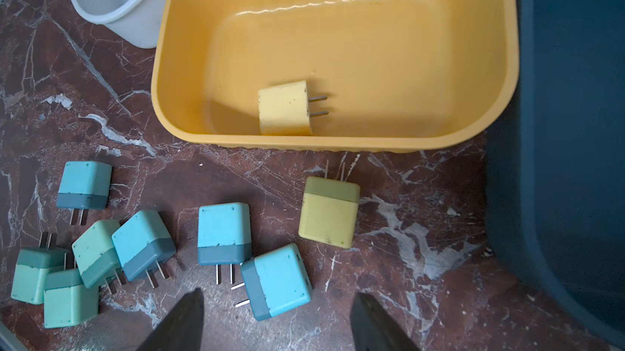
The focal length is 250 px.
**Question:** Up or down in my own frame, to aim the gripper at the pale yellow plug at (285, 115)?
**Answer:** You'd move up.

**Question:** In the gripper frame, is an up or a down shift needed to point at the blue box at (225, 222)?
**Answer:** Move the gripper down.

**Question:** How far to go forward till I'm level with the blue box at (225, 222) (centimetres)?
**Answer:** 10.2 cm along the approach axis.

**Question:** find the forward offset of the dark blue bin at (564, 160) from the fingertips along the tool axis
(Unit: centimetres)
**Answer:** Approximately 9.7 cm.

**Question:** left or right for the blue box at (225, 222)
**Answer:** It's left for the blue box at (225, 222).

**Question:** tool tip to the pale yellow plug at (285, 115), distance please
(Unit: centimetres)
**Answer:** Distance is 14.1 cm.

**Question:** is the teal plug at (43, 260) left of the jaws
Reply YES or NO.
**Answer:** YES

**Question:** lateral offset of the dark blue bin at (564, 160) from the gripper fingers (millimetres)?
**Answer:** That's 202 mm right.

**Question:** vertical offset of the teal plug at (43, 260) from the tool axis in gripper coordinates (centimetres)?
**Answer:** It's 10.6 cm down in the gripper's frame.

